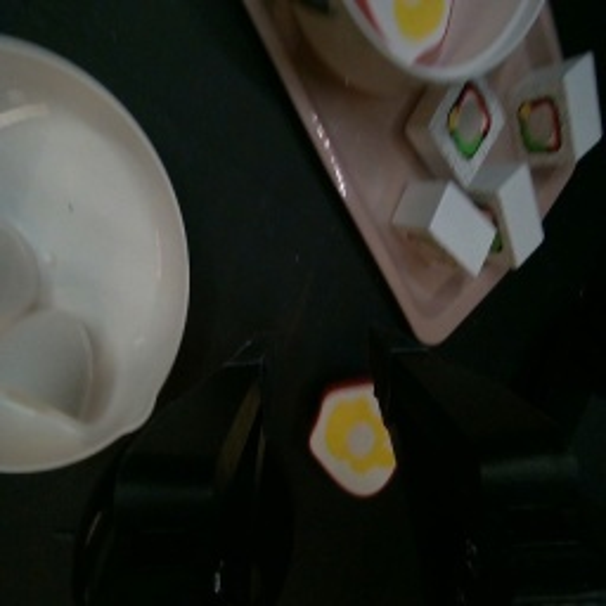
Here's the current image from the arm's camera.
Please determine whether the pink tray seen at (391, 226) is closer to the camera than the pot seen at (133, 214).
no
